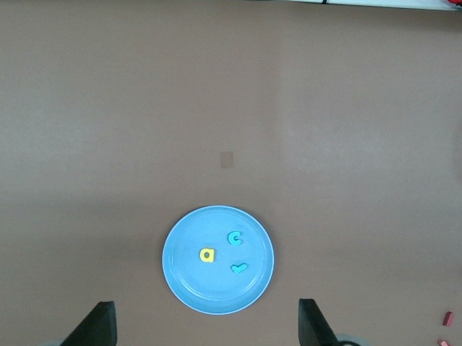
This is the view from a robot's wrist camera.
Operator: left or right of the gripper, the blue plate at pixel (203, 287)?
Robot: Left
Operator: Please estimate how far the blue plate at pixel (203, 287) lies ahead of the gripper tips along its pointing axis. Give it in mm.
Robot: 392 mm
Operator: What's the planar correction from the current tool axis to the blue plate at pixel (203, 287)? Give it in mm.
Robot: 37 mm left and 150 mm down
